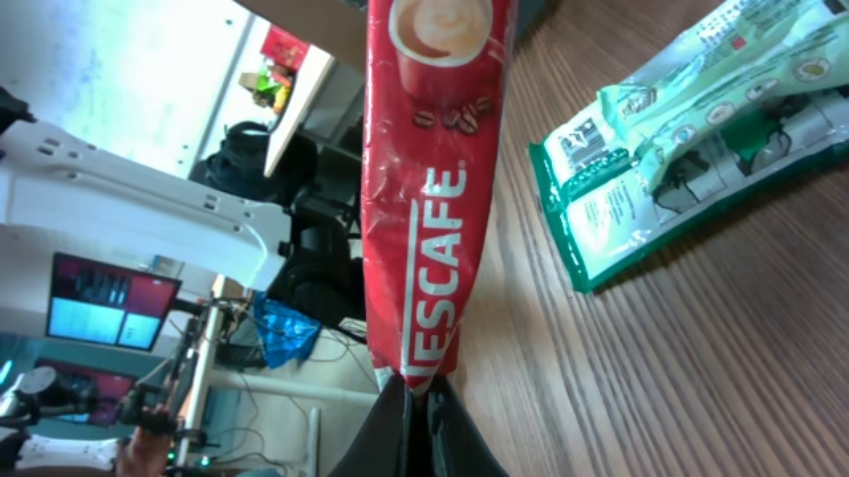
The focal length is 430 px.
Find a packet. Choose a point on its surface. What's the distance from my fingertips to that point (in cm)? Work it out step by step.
Where the fingertips would meet: at (419, 395), depth ~ 9.5 cm
Packet: at (441, 40), depth ~ 7.3 cm
Ahead = object depth - fingertip depth = 7.3 - 9.5 = -2.2 cm
Right of the fingertips ~ 0.4 cm
Down from the fingertips ~ -6.9 cm
Total distance = sqrt(ahead**2 + right**2 + down**2) = sqrt((-2.2)**2 + 0.4**2 + (-6.9)**2) = 7.3 cm
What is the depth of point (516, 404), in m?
0.322
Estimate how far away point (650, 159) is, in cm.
25.4
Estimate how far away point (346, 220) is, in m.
2.832
